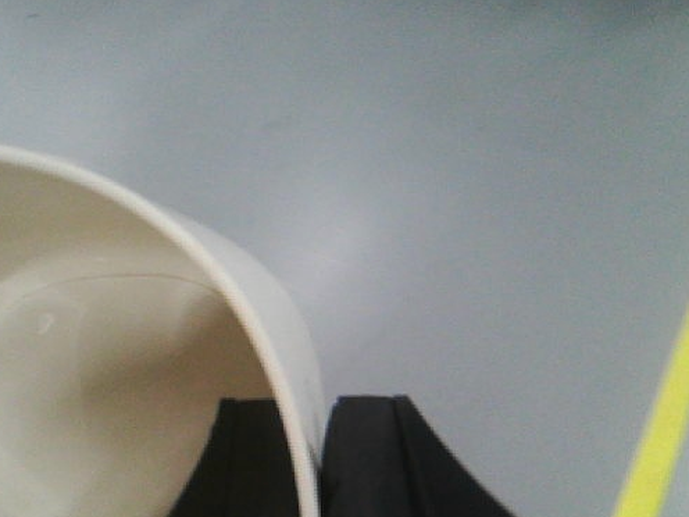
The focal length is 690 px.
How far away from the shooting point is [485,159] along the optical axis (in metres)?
1.65

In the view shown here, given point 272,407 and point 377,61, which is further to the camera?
point 377,61

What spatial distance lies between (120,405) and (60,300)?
3.2cm

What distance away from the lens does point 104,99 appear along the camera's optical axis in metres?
1.86

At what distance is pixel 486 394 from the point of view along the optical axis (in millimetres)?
1236

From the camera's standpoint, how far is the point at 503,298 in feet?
4.51

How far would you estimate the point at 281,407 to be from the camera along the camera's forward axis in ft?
0.35

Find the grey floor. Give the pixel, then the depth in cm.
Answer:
(425, 157), 166.1 cm

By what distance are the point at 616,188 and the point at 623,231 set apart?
0.435 ft

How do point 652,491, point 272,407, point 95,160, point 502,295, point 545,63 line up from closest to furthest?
point 272,407, point 652,491, point 502,295, point 95,160, point 545,63

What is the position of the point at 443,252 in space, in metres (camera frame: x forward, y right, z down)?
(1.459, 0.209, -0.013)

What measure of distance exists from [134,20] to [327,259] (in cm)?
117.5

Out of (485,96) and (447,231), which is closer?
(447,231)

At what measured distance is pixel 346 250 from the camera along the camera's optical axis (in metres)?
1.47

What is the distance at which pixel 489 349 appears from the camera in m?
1.30

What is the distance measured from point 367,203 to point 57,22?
49.75 inches

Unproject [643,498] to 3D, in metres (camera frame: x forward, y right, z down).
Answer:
(1.110, 0.466, 0.375)

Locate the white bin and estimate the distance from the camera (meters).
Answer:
[50,366], 0.174 meters

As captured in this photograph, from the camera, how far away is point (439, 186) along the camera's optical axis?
5.218 ft
